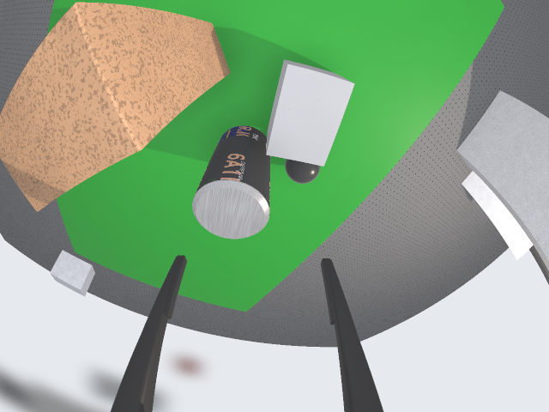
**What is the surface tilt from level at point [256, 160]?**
90 deg

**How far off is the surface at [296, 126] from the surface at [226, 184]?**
8.2cm

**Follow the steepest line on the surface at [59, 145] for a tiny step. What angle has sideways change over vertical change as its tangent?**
90 deg

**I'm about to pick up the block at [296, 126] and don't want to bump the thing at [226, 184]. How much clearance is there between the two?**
0.5cm

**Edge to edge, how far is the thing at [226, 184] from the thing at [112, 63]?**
6.2cm

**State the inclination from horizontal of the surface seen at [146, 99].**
90 deg

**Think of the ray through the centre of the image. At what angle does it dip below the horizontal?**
49 deg

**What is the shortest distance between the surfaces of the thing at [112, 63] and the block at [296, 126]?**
5.3cm

